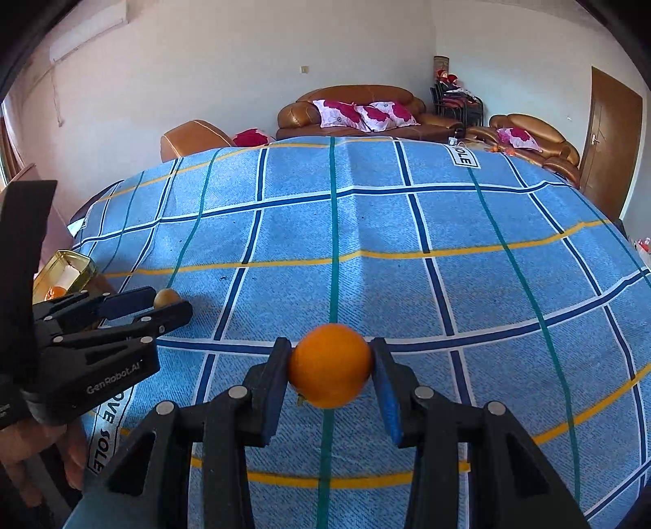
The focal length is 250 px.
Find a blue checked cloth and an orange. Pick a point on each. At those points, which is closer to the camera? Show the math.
Blue checked cloth: pixel (493, 280), depth ≈ 16.4 cm
Orange: pixel (330, 364), depth ≈ 9.7 cm
Compare the depths: 9.7 < 16.4
Closer to the camera: orange
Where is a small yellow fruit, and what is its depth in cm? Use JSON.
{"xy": [168, 296], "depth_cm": 16.5}
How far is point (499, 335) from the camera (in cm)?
13.5
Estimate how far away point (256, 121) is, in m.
2.087
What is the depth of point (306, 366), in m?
0.098
